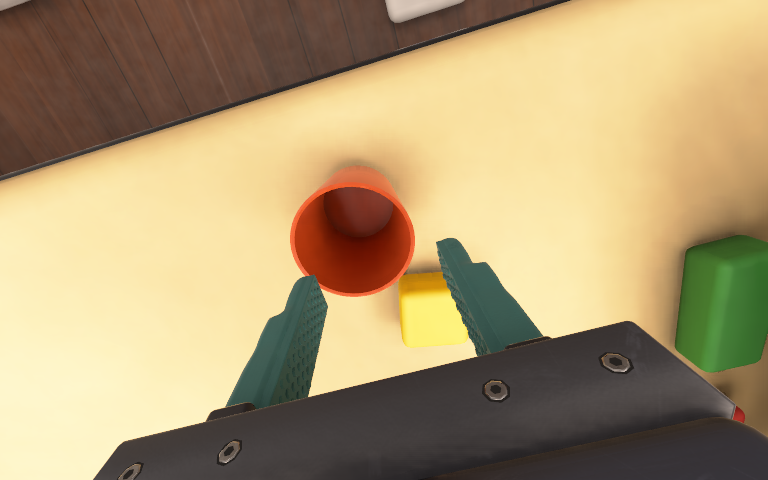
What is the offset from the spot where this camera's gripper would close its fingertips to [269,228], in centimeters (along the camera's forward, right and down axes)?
(11.5, -9.7, -2.7)

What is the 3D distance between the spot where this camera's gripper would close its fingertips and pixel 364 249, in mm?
92

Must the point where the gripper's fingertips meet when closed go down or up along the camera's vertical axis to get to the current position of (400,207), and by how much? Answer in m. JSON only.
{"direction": "up", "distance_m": 0.035}

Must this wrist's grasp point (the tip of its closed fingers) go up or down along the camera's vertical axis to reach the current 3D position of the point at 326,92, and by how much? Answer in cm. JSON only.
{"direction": "up", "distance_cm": 13.1}

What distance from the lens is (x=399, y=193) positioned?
26.0 centimetres

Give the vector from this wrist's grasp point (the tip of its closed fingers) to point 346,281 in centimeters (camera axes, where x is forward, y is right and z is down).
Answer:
(5.0, -2.3, 1.0)

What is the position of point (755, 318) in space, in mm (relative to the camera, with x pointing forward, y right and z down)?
(275, 333, 70)

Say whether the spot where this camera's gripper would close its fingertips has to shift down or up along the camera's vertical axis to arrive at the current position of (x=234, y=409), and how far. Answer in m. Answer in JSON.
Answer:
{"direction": "down", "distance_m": 0.026}

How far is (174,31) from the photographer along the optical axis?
0.847 m

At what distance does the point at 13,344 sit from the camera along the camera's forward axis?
303 millimetres

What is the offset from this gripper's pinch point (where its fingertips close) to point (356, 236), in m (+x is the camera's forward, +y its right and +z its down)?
(0.112, -0.022, -0.020)

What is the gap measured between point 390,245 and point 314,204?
0.201ft

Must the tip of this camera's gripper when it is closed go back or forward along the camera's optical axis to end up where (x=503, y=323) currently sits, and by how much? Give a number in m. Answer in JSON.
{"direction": "back", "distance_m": 0.067}

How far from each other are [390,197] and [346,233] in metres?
0.102

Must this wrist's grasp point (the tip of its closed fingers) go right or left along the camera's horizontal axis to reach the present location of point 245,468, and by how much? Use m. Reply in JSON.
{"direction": "left", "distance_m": 0.022}

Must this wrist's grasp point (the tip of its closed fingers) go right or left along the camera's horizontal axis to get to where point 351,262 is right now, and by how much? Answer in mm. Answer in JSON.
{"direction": "left", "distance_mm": 22}

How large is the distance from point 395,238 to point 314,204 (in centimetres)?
6.2

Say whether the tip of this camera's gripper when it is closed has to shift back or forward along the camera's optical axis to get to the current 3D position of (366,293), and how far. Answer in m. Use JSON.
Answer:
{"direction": "forward", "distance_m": 0.039}

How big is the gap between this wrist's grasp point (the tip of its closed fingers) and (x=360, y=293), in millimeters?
44

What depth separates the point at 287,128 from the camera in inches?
9.37
